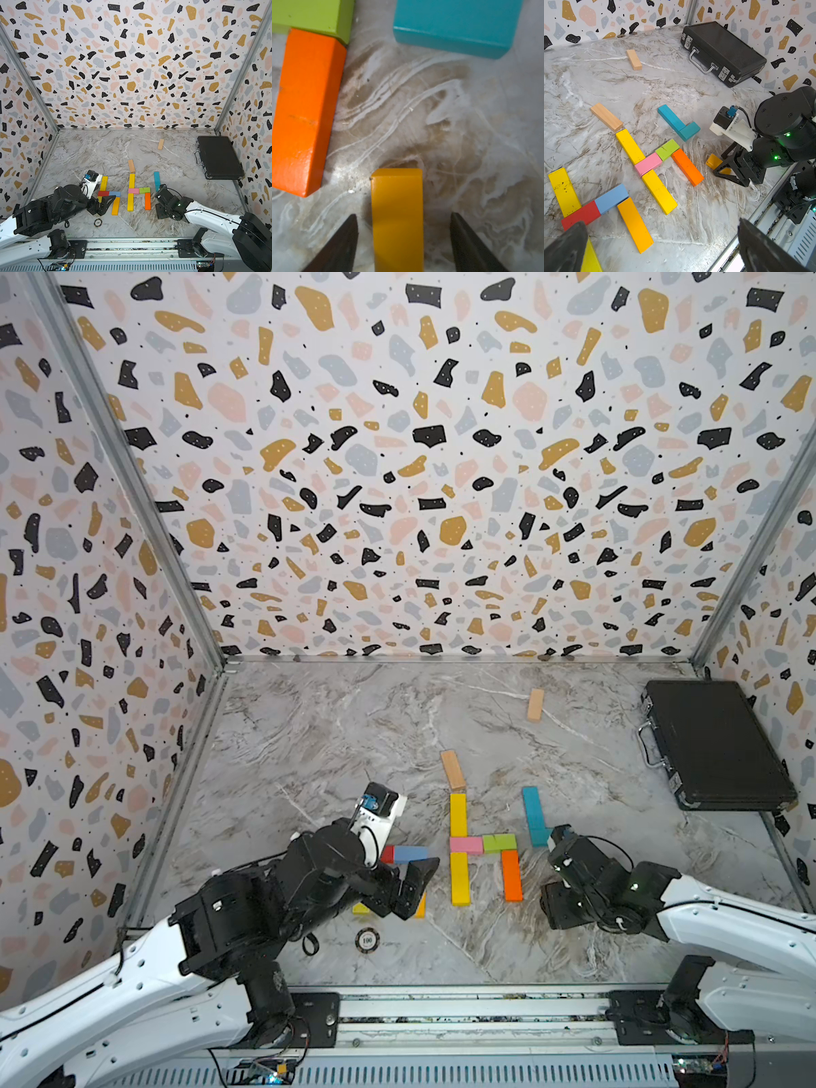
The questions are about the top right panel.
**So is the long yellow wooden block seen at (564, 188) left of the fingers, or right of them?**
left

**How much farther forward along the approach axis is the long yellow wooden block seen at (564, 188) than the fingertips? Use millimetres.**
161 millimeters

